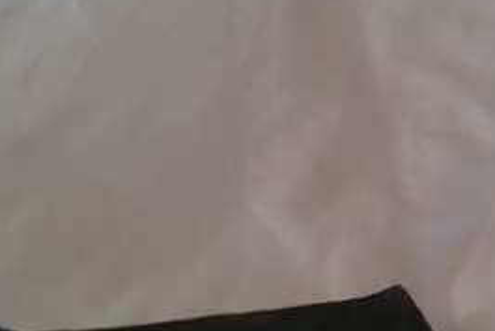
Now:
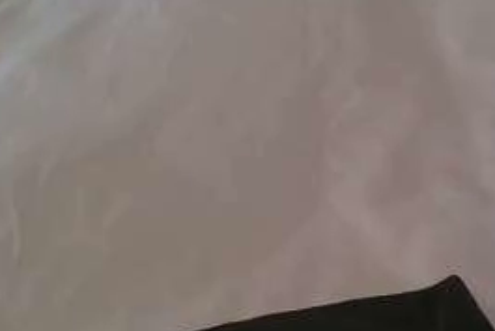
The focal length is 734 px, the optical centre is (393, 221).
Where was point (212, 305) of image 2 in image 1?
[123, 315]
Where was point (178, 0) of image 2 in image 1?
out of view
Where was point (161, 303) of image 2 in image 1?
[70, 313]
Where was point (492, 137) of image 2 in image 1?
[417, 145]
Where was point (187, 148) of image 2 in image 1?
[104, 150]
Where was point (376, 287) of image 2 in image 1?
[295, 297]
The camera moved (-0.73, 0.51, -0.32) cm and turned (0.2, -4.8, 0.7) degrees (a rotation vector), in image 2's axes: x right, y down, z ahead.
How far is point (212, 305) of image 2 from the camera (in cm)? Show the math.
In image 1: (123, 315)
Lens distortion: small
Corrected for the turn = (123, 315) rotated by (-0.2, 4.8, -0.7) degrees = (192, 318)
Parallax in x = 192 − 212 = -20 px
Pixels from centre = 192 − 393 = -201 px
Depth = (focal length × move right − pixels from centre × move ahead) ÷ parallax = (734 × (-0.73) − (-201) × (-0.32)) ÷ (-20) = (-535.82 − 64.32) ÷ (-20) = -600.14 ÷ (-20) = 30.0 cm
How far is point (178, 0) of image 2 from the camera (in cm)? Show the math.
In image 1: out of view, so can't triangulate
Depth by eye ≈ 47.6 cm
